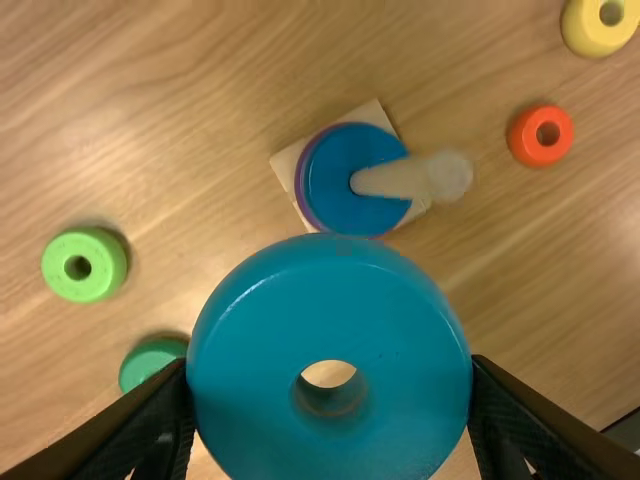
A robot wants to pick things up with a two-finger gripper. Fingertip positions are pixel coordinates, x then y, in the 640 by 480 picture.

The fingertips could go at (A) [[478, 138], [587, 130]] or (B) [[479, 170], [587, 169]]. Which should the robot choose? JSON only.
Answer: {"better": "A", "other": "slips"}

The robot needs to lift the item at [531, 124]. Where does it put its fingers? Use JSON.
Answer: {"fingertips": [[528, 93], [538, 181]]}

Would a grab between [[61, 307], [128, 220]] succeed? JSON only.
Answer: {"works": true}

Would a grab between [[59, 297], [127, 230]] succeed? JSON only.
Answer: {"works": true}

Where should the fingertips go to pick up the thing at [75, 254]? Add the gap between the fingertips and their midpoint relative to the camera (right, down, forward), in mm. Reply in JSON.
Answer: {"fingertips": [[69, 214], [114, 309]], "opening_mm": 74, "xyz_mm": [-164, 18, 275]}

